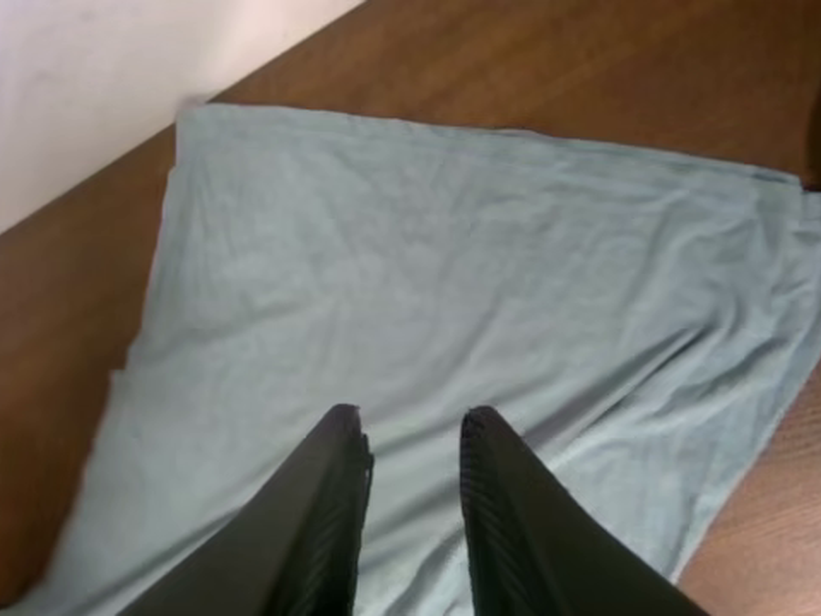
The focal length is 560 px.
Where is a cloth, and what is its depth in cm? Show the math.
Pixel: (413, 271)
Endpoints: (128, 359), (775, 423)
Size in the image = sqrt((775 - 128)**2 + (423 - 359)**2) = 650 px
Physical size ~ 46.2 cm
Depth = focal length * physical size / size in the image = 560 * 46.2 / 650 = 39.8 cm
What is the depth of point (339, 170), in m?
0.420
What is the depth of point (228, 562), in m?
0.053
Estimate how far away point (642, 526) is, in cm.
33.8
